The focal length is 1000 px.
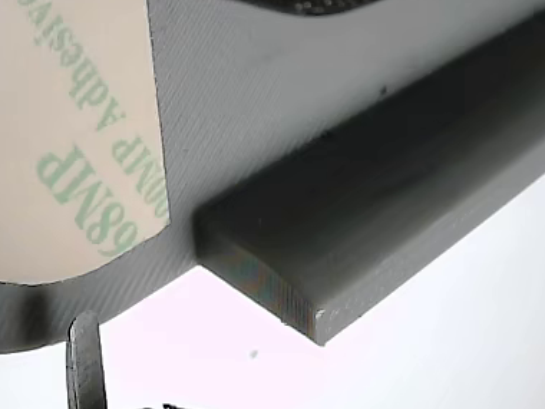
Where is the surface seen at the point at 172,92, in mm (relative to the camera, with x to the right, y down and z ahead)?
(-11, -13, 111)

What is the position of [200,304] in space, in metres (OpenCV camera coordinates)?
(-0.016, 0.022, 0.220)

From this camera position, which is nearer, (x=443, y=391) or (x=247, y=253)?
(x=247, y=253)

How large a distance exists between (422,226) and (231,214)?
0.078 feet

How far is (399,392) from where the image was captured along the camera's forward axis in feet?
1.048

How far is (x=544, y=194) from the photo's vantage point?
340 millimetres

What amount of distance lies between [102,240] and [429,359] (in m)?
0.231

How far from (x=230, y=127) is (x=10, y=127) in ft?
0.109

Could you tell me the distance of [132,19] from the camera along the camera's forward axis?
0.101 meters

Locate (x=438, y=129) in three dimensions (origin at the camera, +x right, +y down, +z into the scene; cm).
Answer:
(2.3, -1.1, 13.8)

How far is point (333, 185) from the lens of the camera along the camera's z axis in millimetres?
127

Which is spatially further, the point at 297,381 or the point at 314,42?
the point at 297,381

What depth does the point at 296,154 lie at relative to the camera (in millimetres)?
131

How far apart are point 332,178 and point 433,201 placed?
0.013m

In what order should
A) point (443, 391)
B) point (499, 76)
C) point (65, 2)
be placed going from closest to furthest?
point (65, 2)
point (499, 76)
point (443, 391)

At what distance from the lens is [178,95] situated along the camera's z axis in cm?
11.2

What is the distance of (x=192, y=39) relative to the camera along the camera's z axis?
110 mm

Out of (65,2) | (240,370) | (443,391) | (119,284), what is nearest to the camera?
(65,2)

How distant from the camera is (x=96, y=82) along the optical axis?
10.1cm

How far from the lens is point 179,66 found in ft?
0.361

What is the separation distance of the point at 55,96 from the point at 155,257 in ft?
0.099

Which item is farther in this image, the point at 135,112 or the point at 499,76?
the point at 499,76
